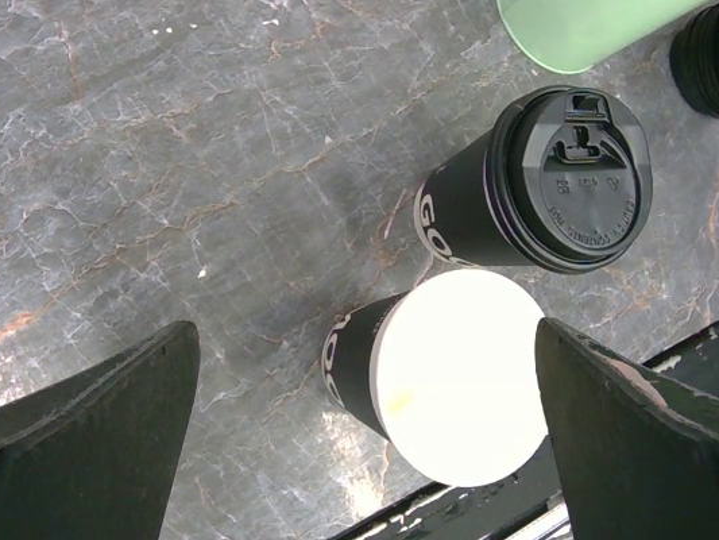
In camera coordinates, the surface at column 213, row 404 has a depth of 306 millimeters.
Comparing the surface at column 691, row 101 with the surface at column 100, row 68, the object at greater depth is the surface at column 691, row 101.
The z-distance from the camera to the surface at column 457, row 505 is 355 millimeters.
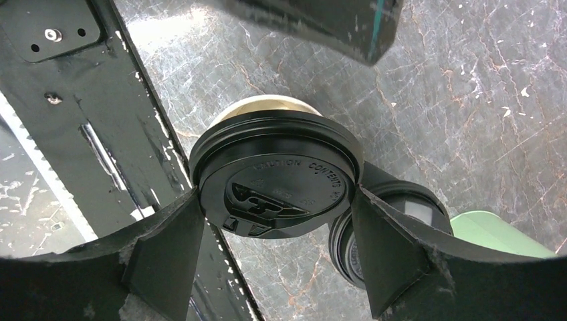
In camera coordinates, the surface at column 344, row 285 has a depth of 361 millimeters.
The z-distance from the camera to the surface at column 229, row 51 is 258 millimeters.
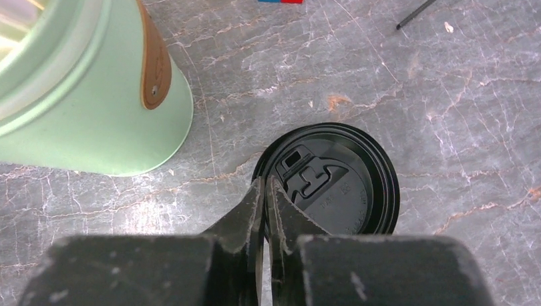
In camera coordinates, the surface at column 478, row 95 has a depth of 247 millimeters.
The z-distance from the camera to the surface at column 68, row 209 is 215 millimeters.
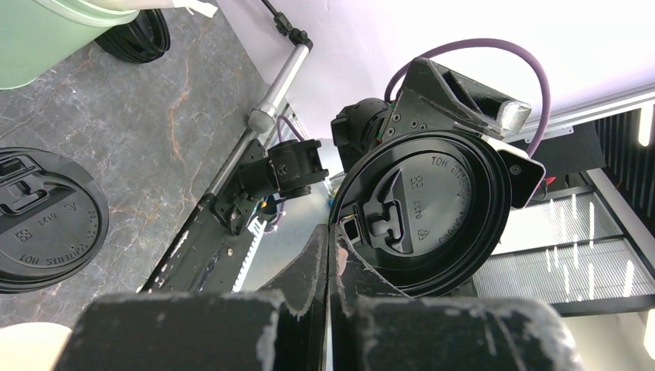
In camera coordinates, the surface at column 503, row 346 has a depth of 29 millimeters.
The z-distance from the camera to the surface at column 153, row 259 is 392 millimeters.
